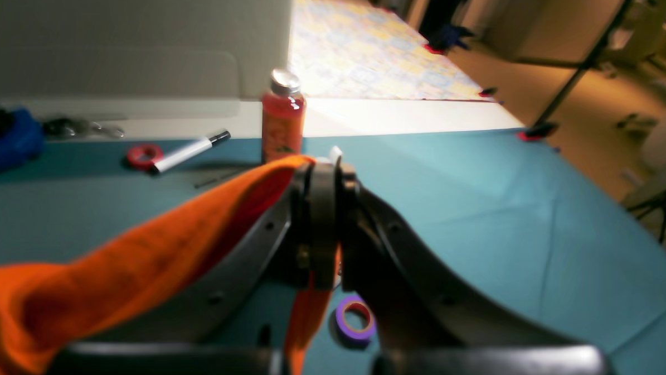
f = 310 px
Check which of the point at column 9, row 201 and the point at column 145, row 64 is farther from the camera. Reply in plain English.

The point at column 145, row 64 is the more distant one.

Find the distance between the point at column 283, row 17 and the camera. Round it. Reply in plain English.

Estimated at 21 inches.

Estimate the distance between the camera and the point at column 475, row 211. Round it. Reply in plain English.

20 inches or so.

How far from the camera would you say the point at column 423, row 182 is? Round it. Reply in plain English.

About 21 inches.

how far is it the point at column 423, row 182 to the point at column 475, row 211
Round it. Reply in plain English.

Just about 4 inches.

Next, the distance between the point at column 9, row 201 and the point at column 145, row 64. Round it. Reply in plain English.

Approximately 11 inches.

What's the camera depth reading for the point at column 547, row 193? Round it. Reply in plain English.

It's roughly 22 inches from the lens.

